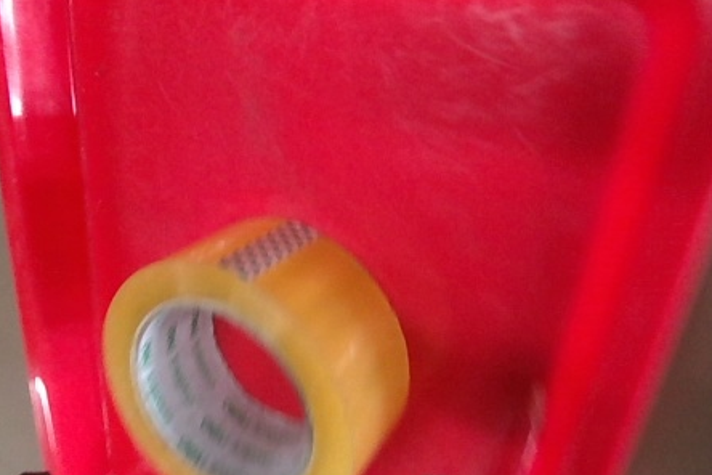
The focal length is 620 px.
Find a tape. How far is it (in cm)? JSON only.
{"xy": [263, 470], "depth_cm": 24.9}
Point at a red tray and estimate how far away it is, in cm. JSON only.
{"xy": [501, 82], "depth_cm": 18.4}
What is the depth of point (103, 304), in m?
0.321
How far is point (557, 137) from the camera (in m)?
0.181
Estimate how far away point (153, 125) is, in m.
0.261
